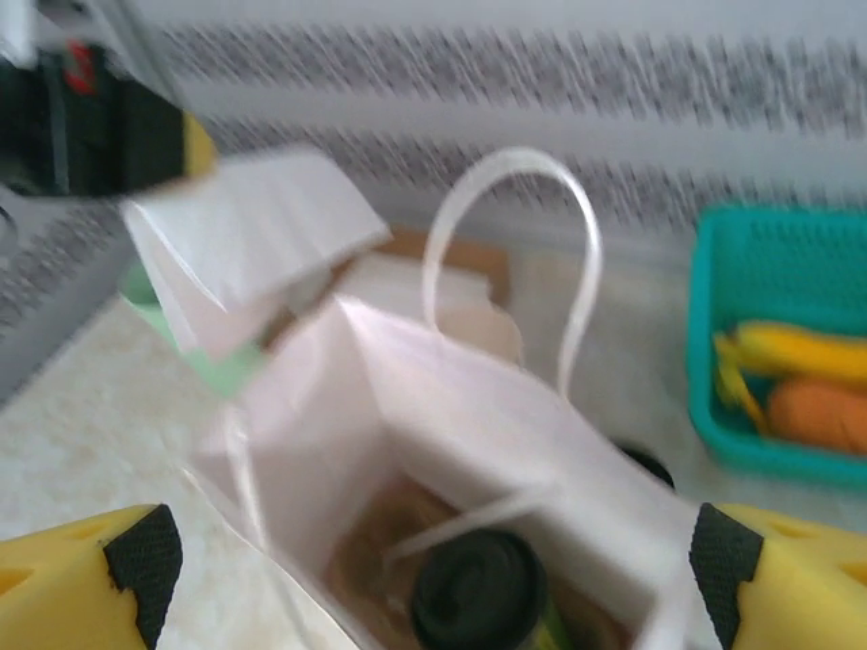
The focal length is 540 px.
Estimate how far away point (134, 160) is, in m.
0.266
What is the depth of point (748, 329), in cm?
44.7
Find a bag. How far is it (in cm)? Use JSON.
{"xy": [407, 406], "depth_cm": 35.2}
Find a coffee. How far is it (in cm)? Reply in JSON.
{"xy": [477, 591], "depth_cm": 31.5}
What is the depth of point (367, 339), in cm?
31.1
